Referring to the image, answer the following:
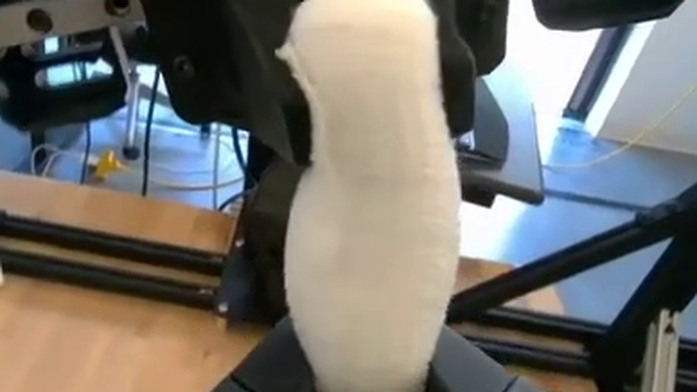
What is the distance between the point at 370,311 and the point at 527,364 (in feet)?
2.049

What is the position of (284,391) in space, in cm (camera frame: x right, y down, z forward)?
(-0.8, 2.4, 6.9)

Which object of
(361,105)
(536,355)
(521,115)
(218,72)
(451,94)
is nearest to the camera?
(361,105)

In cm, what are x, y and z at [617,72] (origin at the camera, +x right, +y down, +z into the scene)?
(146.6, -67.4, 343.7)

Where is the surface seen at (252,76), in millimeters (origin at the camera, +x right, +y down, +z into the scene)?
(-22, -27, 133)

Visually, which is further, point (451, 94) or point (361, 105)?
point (451, 94)

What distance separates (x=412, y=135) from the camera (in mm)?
78

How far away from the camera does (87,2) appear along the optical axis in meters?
0.143

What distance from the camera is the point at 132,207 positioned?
71.0cm

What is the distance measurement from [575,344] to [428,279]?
672 mm

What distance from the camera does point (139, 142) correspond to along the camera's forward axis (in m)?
2.476

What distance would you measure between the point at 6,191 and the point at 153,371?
329 mm

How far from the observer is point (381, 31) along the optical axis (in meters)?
0.075

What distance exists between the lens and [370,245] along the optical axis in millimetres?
80

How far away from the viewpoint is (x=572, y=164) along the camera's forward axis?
3.230 meters

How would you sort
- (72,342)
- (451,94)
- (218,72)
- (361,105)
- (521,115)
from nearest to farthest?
(361,105), (451,94), (218,72), (72,342), (521,115)

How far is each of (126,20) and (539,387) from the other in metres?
0.601

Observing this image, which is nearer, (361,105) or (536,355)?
(361,105)

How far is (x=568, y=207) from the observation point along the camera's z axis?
2.843 m

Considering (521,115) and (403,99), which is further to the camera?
(521,115)

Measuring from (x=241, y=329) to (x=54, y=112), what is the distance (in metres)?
0.473

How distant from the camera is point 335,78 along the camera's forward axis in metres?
0.077

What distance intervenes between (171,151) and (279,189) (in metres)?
2.038
